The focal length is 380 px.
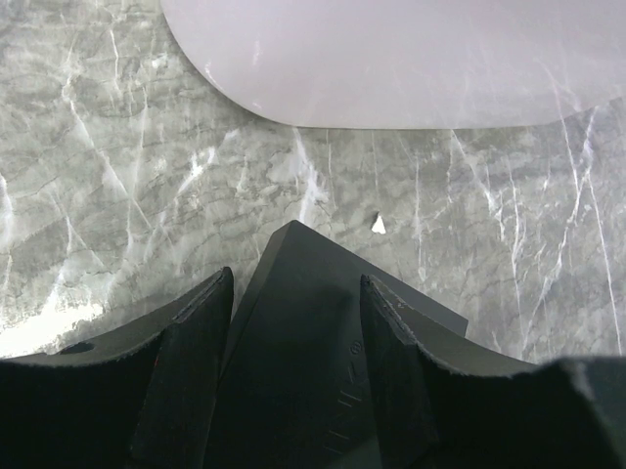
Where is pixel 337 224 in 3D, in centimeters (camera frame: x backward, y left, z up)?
(-19.1, -1.3, 0.6)

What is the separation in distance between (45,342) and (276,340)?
0.258ft

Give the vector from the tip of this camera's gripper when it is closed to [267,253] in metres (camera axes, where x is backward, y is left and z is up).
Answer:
(-0.009, 0.012, 0.011)

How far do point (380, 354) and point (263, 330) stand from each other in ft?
0.16

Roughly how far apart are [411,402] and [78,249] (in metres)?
0.13

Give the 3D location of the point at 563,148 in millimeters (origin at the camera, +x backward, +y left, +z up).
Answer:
(-298, -198, 70)

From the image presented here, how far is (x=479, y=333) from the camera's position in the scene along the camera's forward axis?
0.22 m

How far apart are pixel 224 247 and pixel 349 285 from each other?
0.181ft

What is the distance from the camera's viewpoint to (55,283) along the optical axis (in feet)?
0.44

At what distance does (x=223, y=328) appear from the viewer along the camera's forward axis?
132 mm

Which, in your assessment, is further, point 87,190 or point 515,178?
point 515,178

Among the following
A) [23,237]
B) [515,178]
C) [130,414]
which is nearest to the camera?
[130,414]

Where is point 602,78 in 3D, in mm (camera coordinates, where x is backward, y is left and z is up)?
(-346, -265, 145)

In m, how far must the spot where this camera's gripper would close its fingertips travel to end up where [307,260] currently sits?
0.01

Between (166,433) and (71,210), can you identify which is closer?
(166,433)

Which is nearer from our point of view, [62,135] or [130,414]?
[130,414]

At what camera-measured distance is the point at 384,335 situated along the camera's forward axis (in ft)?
0.34

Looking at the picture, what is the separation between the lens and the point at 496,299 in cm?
22.8

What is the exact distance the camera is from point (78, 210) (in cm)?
14.2

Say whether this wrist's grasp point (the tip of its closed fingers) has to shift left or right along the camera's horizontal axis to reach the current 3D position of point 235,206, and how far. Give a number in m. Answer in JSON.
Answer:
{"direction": "left", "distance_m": 0.028}

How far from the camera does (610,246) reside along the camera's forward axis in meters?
0.30

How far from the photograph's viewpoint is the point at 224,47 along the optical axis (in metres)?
0.17

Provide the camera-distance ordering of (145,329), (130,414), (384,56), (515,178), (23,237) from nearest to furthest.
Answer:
(130,414), (145,329), (23,237), (384,56), (515,178)

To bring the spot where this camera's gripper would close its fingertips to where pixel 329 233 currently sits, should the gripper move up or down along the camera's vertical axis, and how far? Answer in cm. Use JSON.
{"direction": "up", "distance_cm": 2.0}

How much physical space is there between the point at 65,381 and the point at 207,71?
0.15 m

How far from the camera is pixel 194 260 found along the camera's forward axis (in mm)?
157

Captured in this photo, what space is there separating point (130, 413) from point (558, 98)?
0.35 metres
